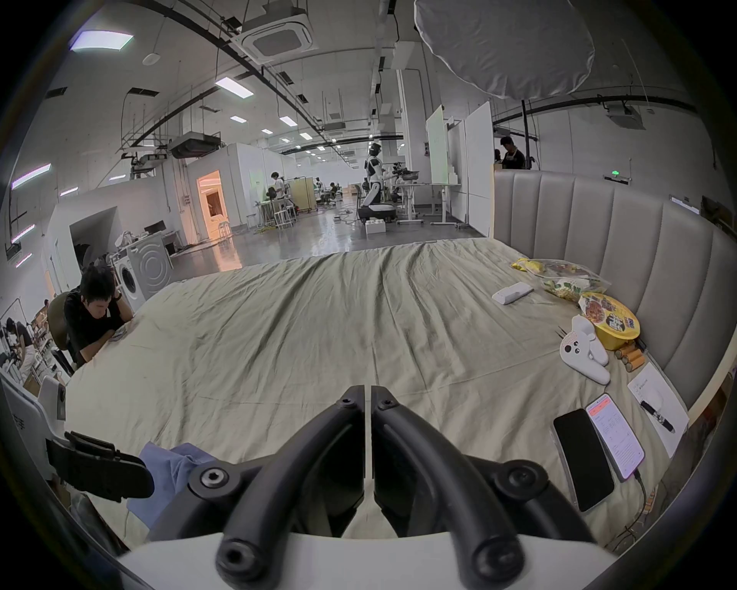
Tell me the distance between the camera and the spot at pixel (460, 403). (Unit: m) Answer in JSON.
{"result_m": 0.28}
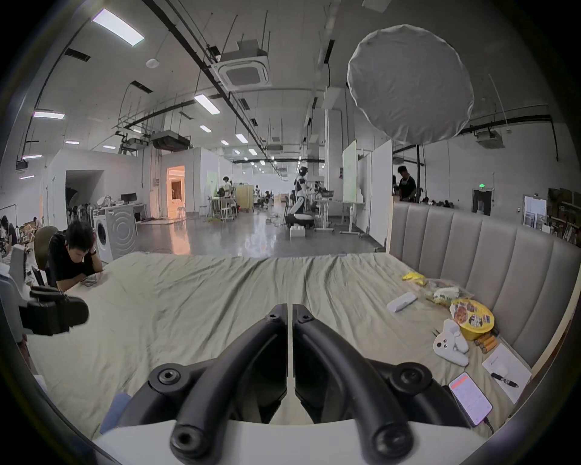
Tell me the distance between the camera and the spot at pixel (191, 257). (Unit: m) Answer in JSON.
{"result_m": 0.97}
